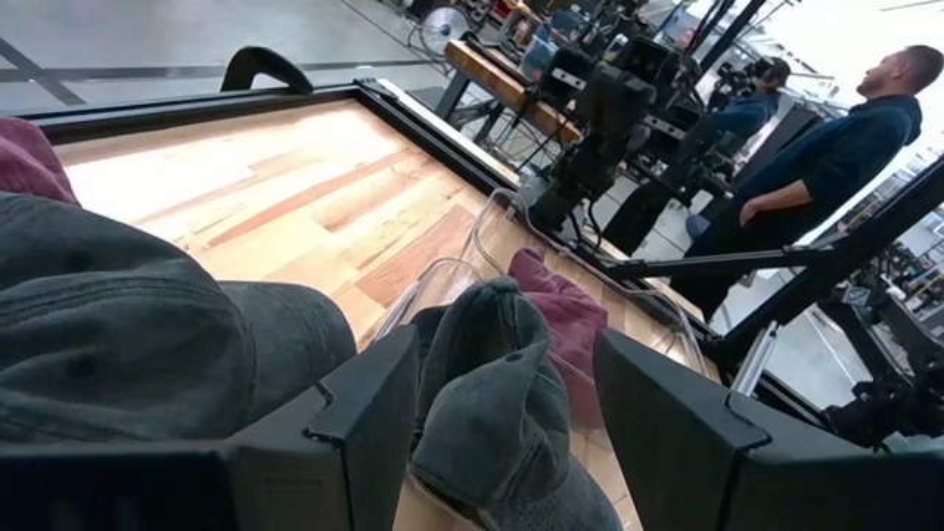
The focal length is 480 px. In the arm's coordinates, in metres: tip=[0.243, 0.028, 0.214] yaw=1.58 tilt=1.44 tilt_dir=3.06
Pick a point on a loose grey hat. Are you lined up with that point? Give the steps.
Loose grey hat: pixel (120, 339)
Going straight down, the gripper lands: below the picture
Error right in the picture ≈ -0.119 m
Error up in the picture ≈ 0.102 m
Picture right, in the arm's axes = (cos(yaw), sin(yaw)) = (cos(1.58), sin(1.58)) = (-0.009, 1.000)
Picture up, in the arm's axes = (-sin(yaw), cos(yaw)) = (-1.000, -0.009)
Move = error right × picture right + error up × picture up = -0.119 × (-0.009, 1.000) + 0.102 × (-1.000, -0.009) = (-0.101, -0.120) m
New position = tip + move = (0.243, 0.028) + (-0.101, -0.120) = (0.142, -0.092) m
Length of the move = √((-0.101)² + (-0.120)²) = 0.157 m
Lined up (within 0.02 m)? 0.157 ≥ 0.02, so no
